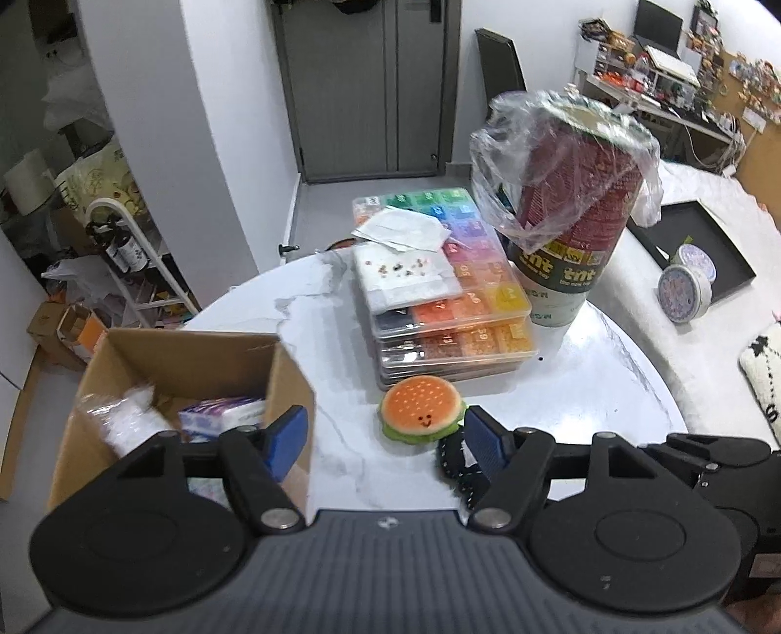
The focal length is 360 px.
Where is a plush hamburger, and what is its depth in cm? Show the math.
Location: (421, 410)
Endpoints: (380, 418), (462, 400)
Apparent span = √((462 − 380)² + (418 − 400)²) = 84 px
True span ≈ 6.3 cm
Distance from the camera = focal length × true span ÷ apparent span = 360 × 6.3 ÷ 84 = 27.0 cm
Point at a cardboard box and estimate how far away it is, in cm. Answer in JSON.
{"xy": [188, 368], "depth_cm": 24.8}
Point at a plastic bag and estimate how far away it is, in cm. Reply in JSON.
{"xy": [565, 150], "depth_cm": 20.2}
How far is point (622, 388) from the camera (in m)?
0.294
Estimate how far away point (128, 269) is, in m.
0.854
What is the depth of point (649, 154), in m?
0.182
